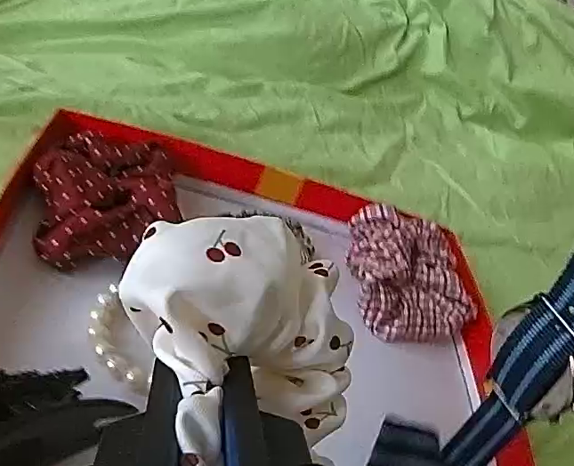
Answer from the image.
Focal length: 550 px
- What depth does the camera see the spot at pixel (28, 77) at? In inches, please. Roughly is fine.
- About 14 in.
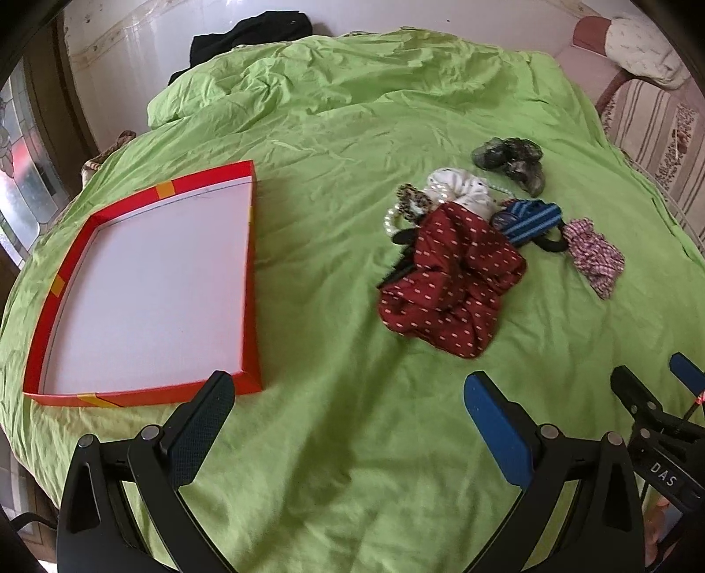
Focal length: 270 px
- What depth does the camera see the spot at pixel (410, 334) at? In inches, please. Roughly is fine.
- About 6 in.
